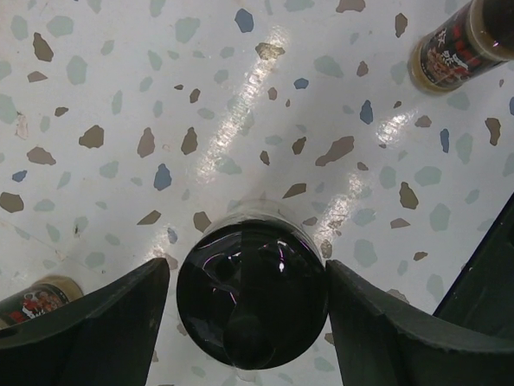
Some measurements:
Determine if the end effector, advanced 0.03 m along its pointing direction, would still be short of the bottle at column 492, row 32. Yes
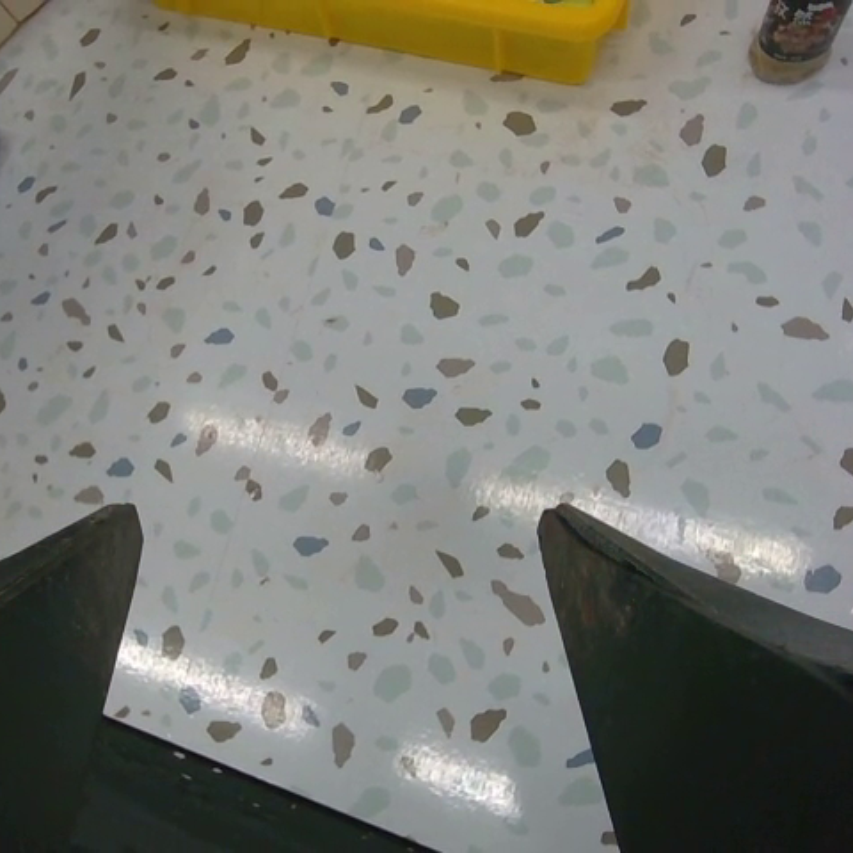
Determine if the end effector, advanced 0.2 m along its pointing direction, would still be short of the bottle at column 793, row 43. Yes
